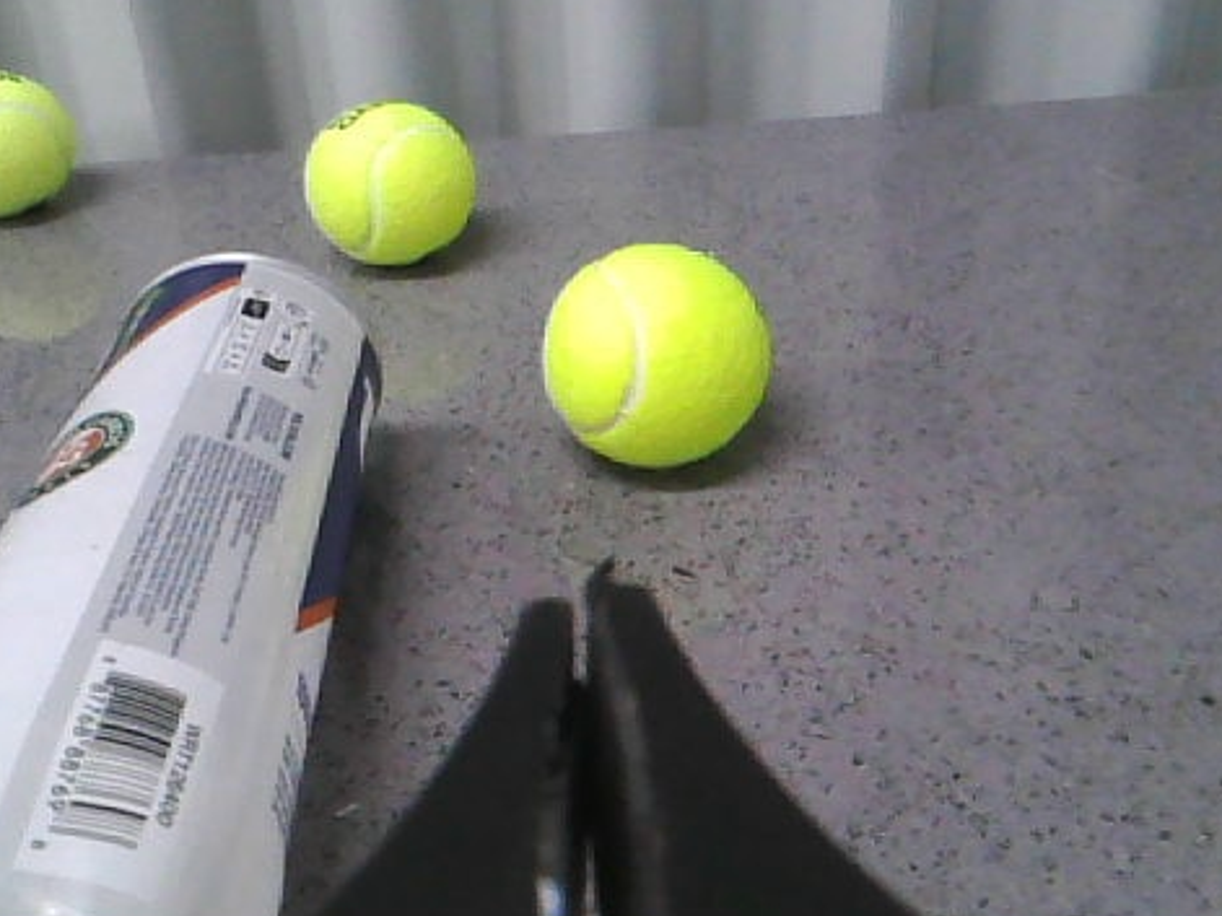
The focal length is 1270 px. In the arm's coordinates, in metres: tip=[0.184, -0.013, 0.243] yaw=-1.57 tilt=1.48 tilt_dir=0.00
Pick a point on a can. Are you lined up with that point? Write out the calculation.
Can: pixel (63, 821)
Spot straight below the gripper: below the picture
Offset right in the picture ≈ -0.083 m
Offset up in the picture ≈ 0.052 m
Picture right, in the arm's axes = (cos(yaw), sin(yaw)) = (cos(-1.57), sin(-1.57)) = (0.001, -1.000)
Picture up, in the arm's axes = (-sin(yaw), cos(yaw)) = (1.000, 0.001)
Move = offset right × picture right + offset up × picture up = -0.083 × (0.001, -1.000) + 0.052 × (1.000, 0.001) = (0.052, 0.083) m
Goal = tip + move = (0.184, -0.013) + (0.052, 0.083) = (0.236, 0.070) m
Length of the move = √(0.052² + 0.083²) = 0.098 m
Lined up (within 0.02 m)? 0.098 ≥ 0.02, so no
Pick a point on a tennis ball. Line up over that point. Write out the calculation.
Tennis ball: pixel (657, 336)
Spot straight below the gripper: below the picture
Offset right in the picture ≈ 0.018 m
Offset up in the picture ≈ 0.226 m
Picture right, in the arm's axes = (cos(yaw), sin(yaw)) = (cos(-1.57), sin(-1.57)) = (0.001, -1.000)
Picture up, in the arm's axes = (-sin(yaw), cos(yaw)) = (1.000, 0.001)
Move = offset right × picture right + offset up × picture up = 0.018 × (0.001, -1.000) + 0.226 × (1.000, 0.001) = (0.226, -0.018) m
Goal = tip + move = (0.184, -0.013) + (0.226, -0.018) = (0.410, -0.031) m
Length of the move = √(0.226² + (-0.018)²) = 0.227 m
Already lined up (within 0.02 m)? 0.227 ≥ 0.02, so no
